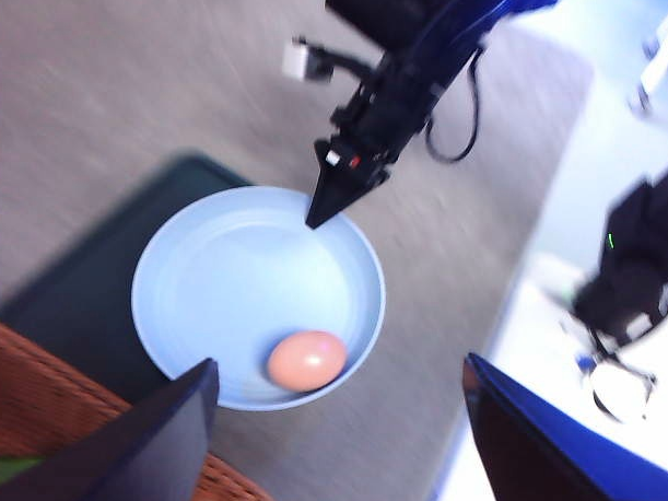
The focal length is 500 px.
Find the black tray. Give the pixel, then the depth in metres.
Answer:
(83, 271), 0.468 metres

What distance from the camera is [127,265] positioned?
47.7cm

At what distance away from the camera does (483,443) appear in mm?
110

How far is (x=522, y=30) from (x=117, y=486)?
92.7 centimetres

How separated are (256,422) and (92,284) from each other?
0.197 m

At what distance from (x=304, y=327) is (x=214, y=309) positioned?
80 mm

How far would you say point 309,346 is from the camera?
1.266 feet

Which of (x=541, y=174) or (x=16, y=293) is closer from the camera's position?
(x=16, y=293)

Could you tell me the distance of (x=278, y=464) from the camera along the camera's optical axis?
400 millimetres

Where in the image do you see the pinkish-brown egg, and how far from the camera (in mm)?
[306,360], 379 mm

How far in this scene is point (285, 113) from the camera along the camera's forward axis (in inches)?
25.03

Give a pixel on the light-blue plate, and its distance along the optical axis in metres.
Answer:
(235, 283), 0.453 metres

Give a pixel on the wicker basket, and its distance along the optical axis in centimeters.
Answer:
(28,392), 37.2 centimeters

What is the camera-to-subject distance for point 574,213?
0.606 metres

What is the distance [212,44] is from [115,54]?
0.125 metres

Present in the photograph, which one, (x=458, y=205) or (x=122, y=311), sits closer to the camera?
(x=122, y=311)

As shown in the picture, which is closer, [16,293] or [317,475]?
[317,475]

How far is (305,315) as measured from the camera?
449mm

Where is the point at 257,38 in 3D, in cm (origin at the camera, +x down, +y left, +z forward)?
(-30.1, 10.8, 71.1)

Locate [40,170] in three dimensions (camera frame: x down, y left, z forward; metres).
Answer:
(-0.084, 0.307, 0.533)

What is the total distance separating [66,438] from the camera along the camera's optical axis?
37.6 centimetres
